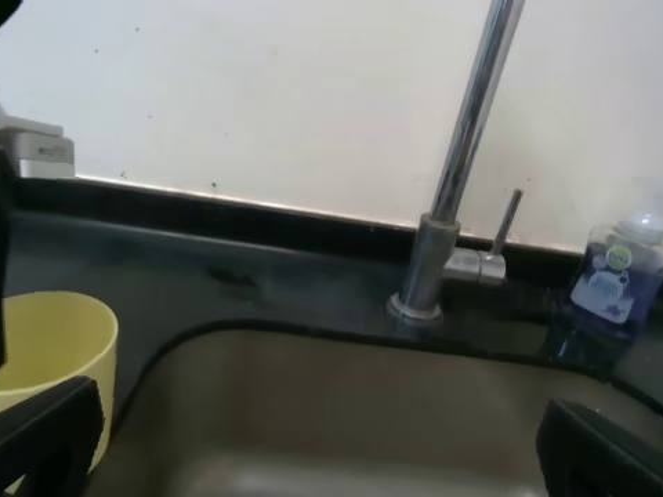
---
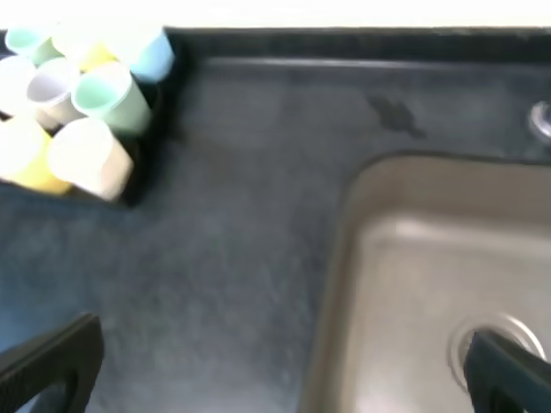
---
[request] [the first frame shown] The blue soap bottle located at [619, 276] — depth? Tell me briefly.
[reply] Somewhere near 442 mm.
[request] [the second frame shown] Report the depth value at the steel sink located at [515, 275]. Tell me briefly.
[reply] Approximately 348 mm.
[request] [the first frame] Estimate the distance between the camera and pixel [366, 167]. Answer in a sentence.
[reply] It's about 479 mm away.
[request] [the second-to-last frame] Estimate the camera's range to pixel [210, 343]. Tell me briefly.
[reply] Maybe 349 mm.
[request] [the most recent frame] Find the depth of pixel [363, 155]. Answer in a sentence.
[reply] I'd estimate 428 mm.
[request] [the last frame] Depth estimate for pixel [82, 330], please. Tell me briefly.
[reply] 90 mm, roughly.
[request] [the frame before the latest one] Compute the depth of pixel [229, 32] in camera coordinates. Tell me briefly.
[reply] Estimated at 421 mm.
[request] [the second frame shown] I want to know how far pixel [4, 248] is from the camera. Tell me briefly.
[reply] Depth: 487 mm.
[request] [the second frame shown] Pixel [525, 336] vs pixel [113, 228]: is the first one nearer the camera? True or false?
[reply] true
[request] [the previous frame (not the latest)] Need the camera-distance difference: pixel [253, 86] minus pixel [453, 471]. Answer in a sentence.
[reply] Pixel [253, 86] sits 150 mm further back.
